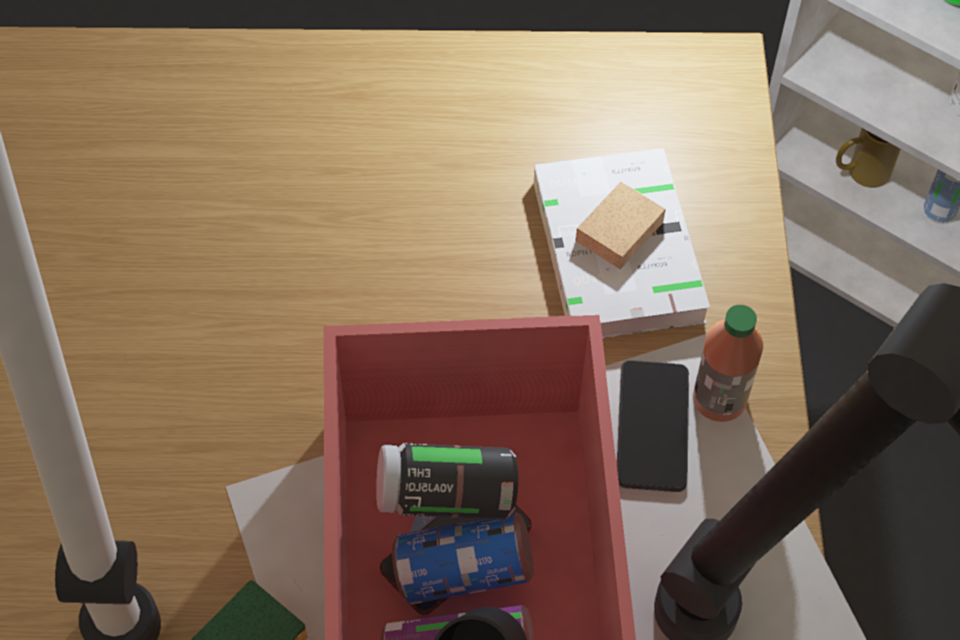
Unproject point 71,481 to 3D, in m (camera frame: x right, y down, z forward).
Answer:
(-0.326, 0.129, 1.308)

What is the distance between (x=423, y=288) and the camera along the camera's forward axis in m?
1.766

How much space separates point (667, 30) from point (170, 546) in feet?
5.985

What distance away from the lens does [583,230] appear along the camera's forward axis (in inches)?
68.52

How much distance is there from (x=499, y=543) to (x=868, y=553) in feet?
3.959

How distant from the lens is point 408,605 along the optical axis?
1567 mm

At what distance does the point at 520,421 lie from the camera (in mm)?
1676

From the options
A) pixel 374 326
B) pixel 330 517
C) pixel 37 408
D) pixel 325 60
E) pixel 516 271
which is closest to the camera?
pixel 37 408

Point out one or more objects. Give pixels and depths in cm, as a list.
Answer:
- box (620,225): 174.4 cm
- book (649,274): 174.0 cm

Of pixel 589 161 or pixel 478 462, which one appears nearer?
pixel 478 462

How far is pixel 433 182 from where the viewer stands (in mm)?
1842

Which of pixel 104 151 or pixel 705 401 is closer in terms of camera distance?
pixel 705 401

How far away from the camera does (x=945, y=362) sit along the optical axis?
1012 mm

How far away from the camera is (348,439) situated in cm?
166.3

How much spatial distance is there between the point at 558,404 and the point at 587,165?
0.300m

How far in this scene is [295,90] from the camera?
6.273ft

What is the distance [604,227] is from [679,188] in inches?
5.64

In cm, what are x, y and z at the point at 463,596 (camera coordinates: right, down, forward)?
(-1.6, 26.5, 157.3)
